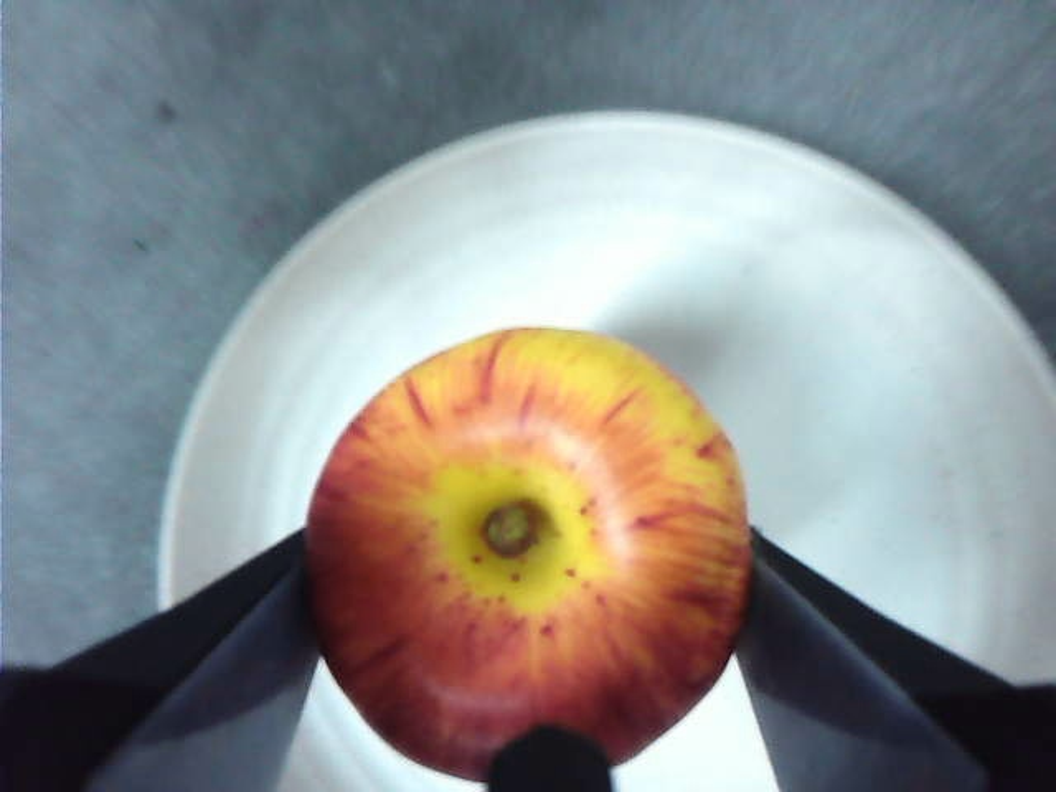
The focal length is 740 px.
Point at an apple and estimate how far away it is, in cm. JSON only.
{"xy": [525, 535], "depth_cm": 10.3}
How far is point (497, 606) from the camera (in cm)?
10.0
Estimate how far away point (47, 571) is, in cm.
20.1
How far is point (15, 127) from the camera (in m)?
0.210
